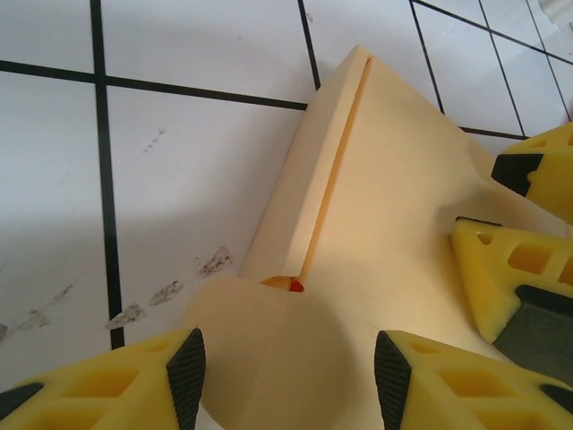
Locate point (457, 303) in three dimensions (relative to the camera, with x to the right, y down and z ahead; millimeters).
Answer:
(62, 31, 127)

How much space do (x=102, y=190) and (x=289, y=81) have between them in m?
0.101

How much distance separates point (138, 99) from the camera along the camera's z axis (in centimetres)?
13.2

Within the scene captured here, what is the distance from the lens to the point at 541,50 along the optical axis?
1.135ft

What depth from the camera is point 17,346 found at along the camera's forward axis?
0.096m

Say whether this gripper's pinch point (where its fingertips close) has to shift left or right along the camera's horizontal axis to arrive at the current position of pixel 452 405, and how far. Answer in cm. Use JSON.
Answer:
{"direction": "right", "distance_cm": 2.6}

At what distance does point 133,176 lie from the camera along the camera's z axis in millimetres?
124

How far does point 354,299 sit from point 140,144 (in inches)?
3.62

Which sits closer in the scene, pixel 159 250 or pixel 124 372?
pixel 124 372

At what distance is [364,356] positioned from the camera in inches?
4.07

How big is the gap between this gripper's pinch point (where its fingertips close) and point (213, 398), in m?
0.025

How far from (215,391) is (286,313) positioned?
2.8 cm

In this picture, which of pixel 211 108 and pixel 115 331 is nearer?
pixel 115 331

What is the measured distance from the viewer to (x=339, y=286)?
106mm

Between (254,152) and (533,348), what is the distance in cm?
12.0

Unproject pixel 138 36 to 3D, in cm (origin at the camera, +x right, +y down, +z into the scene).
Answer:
(-5.8, -7.1, 13.8)

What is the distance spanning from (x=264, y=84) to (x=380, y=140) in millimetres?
64

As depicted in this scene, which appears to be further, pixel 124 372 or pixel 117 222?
pixel 117 222

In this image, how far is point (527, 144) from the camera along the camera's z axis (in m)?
0.138

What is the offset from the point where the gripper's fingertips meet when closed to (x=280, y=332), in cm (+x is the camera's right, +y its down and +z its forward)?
(-0.3, -0.3, 0.1)

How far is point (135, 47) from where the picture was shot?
13.7 centimetres

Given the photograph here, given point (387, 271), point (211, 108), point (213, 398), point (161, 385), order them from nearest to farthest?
point (161, 385)
point (213, 398)
point (387, 271)
point (211, 108)

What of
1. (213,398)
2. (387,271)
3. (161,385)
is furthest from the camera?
(387,271)

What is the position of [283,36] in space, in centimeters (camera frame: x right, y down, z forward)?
(-0.1, -9.1, 17.7)

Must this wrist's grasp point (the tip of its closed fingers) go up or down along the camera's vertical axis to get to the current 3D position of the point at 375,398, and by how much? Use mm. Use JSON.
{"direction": "down", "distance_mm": 18}

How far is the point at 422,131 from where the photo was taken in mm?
145

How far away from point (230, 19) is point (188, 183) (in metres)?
0.086
